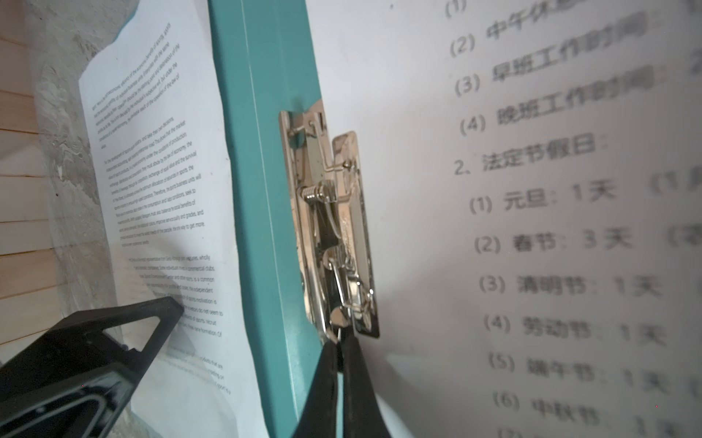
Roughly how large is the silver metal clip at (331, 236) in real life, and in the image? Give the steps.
Real span ~ 8.0 cm
Edge pixels: (314, 104), (343, 326)
Span in pixels = sqrt((343 - 314)**2 + (326 - 104)**2) = 224 px
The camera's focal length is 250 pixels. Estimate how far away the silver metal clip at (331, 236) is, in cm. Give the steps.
Distance = focal length * real span / span in pixels = 250 * 8.0 / 224 = 8.9 cm
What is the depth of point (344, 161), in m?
0.09
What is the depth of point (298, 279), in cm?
10.8
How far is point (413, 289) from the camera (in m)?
0.08
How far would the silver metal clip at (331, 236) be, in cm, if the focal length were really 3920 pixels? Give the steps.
Distance = focal length * real span / span in pixels = 3920 * 8.0 / 224 = 140.0 cm
